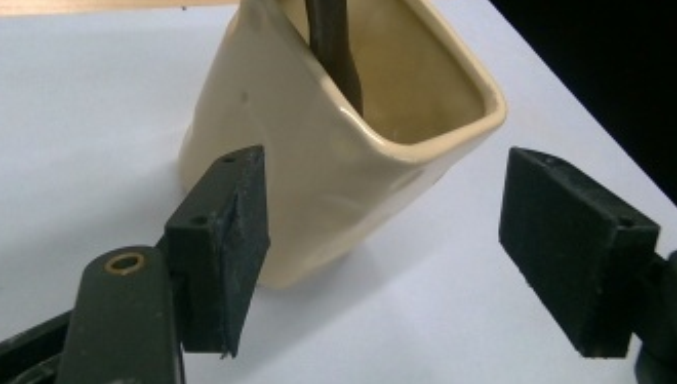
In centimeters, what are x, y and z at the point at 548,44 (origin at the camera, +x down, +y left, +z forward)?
(-38.1, -54.2, 112.5)

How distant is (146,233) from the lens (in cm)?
18.9

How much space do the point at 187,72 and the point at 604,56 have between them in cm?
110.3

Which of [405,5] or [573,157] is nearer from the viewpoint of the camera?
[405,5]

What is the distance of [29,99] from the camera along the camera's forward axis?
0.639 ft

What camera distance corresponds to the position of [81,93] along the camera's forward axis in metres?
0.21

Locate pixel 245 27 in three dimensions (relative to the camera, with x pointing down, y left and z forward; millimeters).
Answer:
(-51, 29, 135)

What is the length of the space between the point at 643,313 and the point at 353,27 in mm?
154

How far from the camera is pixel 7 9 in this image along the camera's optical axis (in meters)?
0.23

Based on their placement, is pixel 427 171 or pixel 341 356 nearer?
pixel 427 171

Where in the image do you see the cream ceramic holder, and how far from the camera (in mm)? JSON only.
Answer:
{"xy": [337, 163], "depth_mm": 124}

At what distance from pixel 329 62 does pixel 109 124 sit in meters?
0.13

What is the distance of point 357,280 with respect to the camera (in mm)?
228

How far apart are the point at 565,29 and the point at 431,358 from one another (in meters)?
1.12

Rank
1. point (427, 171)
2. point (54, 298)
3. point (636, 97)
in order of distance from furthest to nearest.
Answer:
point (636, 97), point (54, 298), point (427, 171)

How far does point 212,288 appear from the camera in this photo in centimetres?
7.2

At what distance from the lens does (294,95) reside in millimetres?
128

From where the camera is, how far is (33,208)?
17.3 centimetres
